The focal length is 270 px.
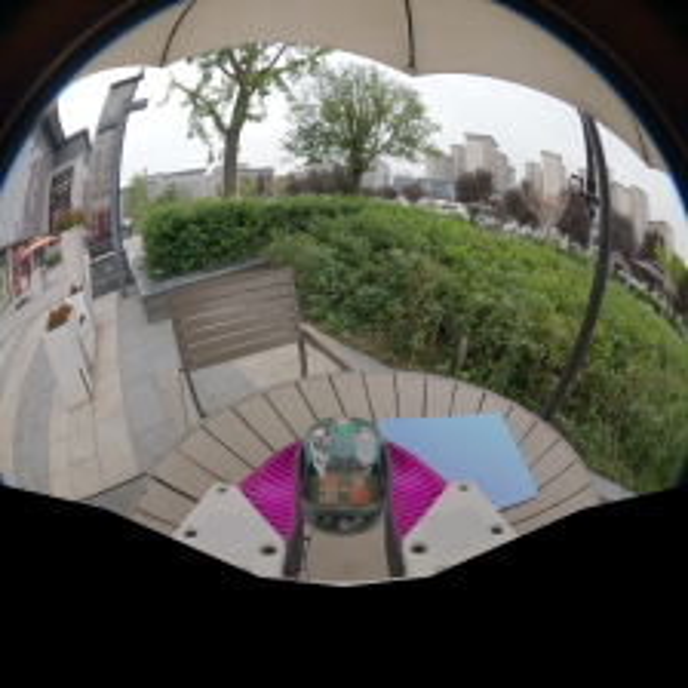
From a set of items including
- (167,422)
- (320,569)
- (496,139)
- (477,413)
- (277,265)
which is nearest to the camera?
(320,569)

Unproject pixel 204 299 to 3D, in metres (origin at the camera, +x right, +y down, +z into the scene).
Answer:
(-0.490, -0.152, 0.841)

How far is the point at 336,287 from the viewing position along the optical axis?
237.1 cm

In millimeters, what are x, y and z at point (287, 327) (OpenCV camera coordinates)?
(-218, -61, 1008)

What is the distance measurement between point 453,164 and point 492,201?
1.288 metres

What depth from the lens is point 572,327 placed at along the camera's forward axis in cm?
110.9

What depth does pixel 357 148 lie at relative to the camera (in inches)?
190.41

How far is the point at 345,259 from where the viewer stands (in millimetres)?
2479

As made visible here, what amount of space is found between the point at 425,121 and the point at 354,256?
182.53 inches

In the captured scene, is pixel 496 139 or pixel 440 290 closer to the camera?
pixel 440 290

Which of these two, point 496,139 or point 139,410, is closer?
point 139,410

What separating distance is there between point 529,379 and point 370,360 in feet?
3.689

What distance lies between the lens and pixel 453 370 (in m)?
1.674

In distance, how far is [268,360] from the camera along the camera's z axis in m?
1.986

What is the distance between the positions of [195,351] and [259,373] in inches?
40.00

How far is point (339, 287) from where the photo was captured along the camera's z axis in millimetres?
2360

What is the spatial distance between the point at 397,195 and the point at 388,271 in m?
5.027

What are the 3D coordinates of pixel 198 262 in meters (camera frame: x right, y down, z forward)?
(-1.757, -0.967, 2.783)

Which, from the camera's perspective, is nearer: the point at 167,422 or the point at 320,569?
the point at 320,569

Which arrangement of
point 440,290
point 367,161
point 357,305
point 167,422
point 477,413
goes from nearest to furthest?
1. point 477,413
2. point 167,422
3. point 440,290
4. point 357,305
5. point 367,161

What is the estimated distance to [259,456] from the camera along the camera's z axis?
38.8 cm

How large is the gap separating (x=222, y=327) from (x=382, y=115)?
600.9 centimetres

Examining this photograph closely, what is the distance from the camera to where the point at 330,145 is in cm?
468.9
